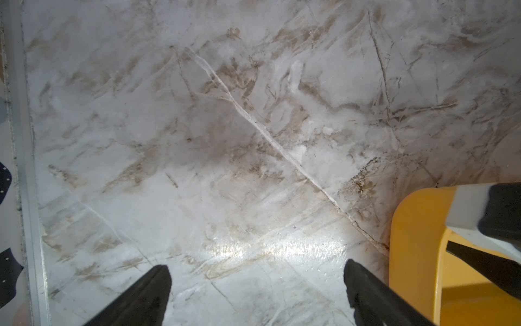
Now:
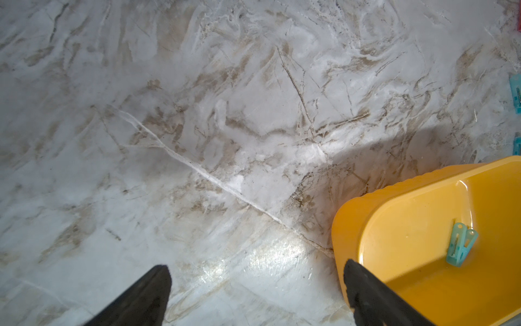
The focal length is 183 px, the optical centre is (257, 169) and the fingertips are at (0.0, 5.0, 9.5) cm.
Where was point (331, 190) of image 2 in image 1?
[396, 181]
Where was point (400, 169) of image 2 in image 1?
[478, 174]
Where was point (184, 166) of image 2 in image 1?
[249, 125]
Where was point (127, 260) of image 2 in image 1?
[181, 208]
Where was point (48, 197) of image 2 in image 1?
[119, 131]
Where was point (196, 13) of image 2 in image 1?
out of view
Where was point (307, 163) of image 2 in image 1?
[376, 147]
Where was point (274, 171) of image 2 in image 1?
[339, 148]
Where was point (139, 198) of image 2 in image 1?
[200, 149]
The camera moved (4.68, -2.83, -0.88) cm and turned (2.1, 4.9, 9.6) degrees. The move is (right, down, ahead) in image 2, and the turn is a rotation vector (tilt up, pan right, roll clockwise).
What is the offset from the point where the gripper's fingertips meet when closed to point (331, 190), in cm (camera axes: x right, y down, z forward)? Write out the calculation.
In image 1: (396, 181)
Lens distortion: small
Corrected for the turn = (396, 181) rotated by (-2.1, -4.9, -9.6) degrees = (374, 166)
Shift in x = 374 − 331 = 43 px
Pixels from centre = 374 − 257 = 117 px
Depth = (focal length × move right − pixels from centre × move ahead) / shift = (183 × 4.68 − 117 × (-0.88)) / 43 = (856.44 − (-102.96)) / 43 = 959.4 / 43 = 22.3 cm
Right of the camera ≈ 9.0 cm
Down from the camera ≈ 2.4 cm
Offset = (right, down, depth) − fingertips = (9.0, 2.4, 22.3) − (0.0, 5.0, 9.5) = (9.0, -2.6, 12.8) cm
Between the fingers? no
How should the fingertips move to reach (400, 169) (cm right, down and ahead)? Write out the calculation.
In image 1: (478, 174)
Lens distortion: small
Corrected for the turn = (478, 174) rotated by (-2.1, -4.9, -9.6) degrees = (441, 148)
Shift in x = 441 − 400 = 41 px
Pixels from centre = 441 − 257 = 184 px
Depth = (focal length × move right − pixels from centre × move ahead) / shift = (183 × 4.68 − 184 × (-0.88)) / 41 = (856.44 − (-161.92)) / 41 = 1018.36 / 41 = 24.8 cm
Right of the camera = (x − centre x) × depth / focal length = (400 − 257) × 24.8 / 183 = 19.4 cm
Down from the camera = (y − centre y) × depth / focal length = (169 − 169) × 24.8 / 183 = 0.0 cm
Offset = (right, down, depth) − fingertips = (19.4, 0.0, 24.8) − (0.0, 5.0, 9.5) = (19.4, -5.0, 15.3) cm
Between the fingers? no
